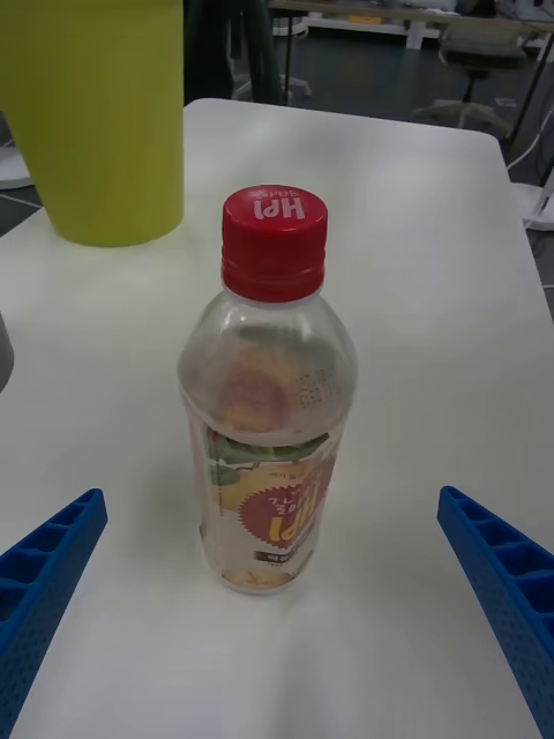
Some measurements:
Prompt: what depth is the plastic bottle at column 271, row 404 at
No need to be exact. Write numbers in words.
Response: fifteen centimetres

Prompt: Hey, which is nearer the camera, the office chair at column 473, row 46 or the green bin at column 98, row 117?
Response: the green bin

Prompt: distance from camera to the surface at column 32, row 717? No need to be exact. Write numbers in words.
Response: twenty-one centimetres

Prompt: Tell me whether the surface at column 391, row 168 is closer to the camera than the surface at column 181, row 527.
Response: no

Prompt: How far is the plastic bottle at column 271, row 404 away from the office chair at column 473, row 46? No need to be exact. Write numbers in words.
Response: three hundred fifty-four centimetres

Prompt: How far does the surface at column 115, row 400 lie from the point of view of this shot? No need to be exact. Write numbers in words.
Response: thirty-five centimetres

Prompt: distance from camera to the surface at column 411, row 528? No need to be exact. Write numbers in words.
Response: twenty-eight centimetres

